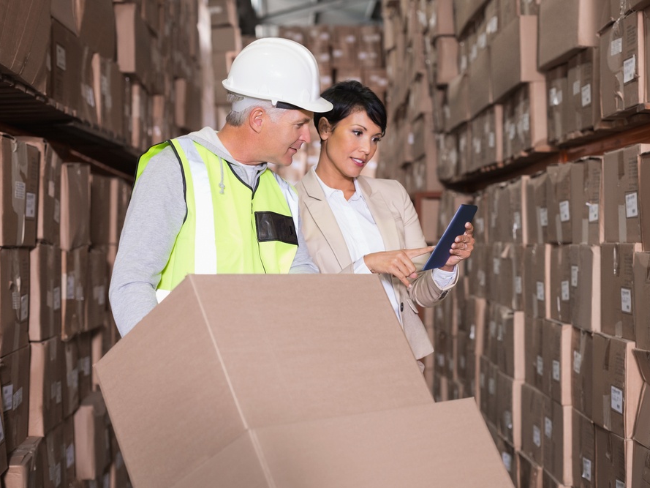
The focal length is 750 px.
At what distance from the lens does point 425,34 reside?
560 centimetres

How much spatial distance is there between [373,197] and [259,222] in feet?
2.78

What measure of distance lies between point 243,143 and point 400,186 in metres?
0.95

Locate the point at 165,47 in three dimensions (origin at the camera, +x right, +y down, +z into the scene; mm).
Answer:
(-1082, -1336, 5135)

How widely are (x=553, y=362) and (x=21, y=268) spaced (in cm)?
211

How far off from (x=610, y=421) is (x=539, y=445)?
76cm

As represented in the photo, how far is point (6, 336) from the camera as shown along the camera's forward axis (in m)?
2.52

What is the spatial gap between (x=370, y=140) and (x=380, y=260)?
527 mm

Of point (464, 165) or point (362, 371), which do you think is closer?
point (362, 371)

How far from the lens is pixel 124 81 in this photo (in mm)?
4072

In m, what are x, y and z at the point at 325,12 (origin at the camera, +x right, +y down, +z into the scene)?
(0.01, -3.47, 11.28)

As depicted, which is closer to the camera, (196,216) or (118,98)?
(196,216)

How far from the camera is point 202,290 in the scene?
1.25 metres

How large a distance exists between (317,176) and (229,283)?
4.26 ft

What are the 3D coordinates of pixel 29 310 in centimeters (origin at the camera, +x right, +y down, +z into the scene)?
(-110, 25, 282)

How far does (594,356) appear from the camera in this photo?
2.71 metres

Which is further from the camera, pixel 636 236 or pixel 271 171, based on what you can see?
pixel 636 236

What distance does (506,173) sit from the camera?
449 cm

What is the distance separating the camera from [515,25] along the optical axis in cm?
341

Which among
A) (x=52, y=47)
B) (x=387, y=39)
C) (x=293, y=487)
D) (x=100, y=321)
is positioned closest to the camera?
(x=293, y=487)

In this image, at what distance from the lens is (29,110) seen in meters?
2.91

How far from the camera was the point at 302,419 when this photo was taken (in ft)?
4.10

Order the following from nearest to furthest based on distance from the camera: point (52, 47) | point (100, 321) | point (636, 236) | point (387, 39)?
point (636, 236)
point (52, 47)
point (100, 321)
point (387, 39)
